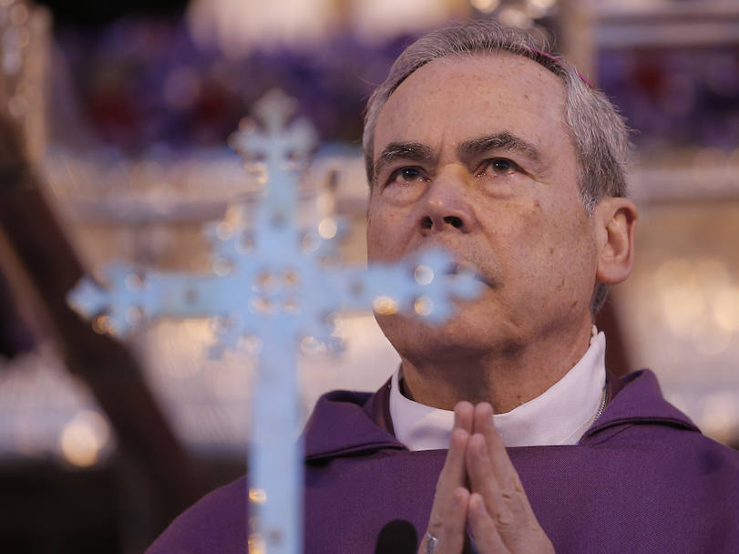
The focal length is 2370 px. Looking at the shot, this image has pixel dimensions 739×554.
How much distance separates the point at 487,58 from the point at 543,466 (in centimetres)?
82

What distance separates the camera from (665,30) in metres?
11.3

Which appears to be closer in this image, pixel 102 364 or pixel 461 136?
pixel 461 136

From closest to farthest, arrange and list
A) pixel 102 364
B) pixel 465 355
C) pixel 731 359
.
pixel 465 355 → pixel 102 364 → pixel 731 359

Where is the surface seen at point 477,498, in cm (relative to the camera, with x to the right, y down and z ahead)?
(16, 33, 349)

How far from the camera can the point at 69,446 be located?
34.9 ft

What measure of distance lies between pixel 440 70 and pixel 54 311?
394cm

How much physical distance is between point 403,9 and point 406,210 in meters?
11.7

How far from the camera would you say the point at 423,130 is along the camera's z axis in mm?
4340

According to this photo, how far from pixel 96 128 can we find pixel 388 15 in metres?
4.46

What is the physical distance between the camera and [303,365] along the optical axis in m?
10.7

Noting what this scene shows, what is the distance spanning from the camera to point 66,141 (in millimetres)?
11639

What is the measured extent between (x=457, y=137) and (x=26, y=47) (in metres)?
3.27

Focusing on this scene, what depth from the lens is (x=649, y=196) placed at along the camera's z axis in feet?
37.7

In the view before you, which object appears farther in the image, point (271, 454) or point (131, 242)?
point (131, 242)

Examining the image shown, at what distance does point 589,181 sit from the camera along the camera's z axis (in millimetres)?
4567

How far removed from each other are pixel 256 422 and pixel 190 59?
8.78m

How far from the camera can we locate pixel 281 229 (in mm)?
3506

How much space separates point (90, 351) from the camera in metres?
8.59

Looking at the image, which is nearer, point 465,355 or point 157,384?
point 465,355

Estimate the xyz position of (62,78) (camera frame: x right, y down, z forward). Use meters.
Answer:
(-1.54, -0.99, 11.85)

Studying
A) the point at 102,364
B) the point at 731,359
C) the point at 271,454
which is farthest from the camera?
the point at 731,359

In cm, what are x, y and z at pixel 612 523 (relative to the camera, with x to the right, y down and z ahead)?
(43, 43, 414)
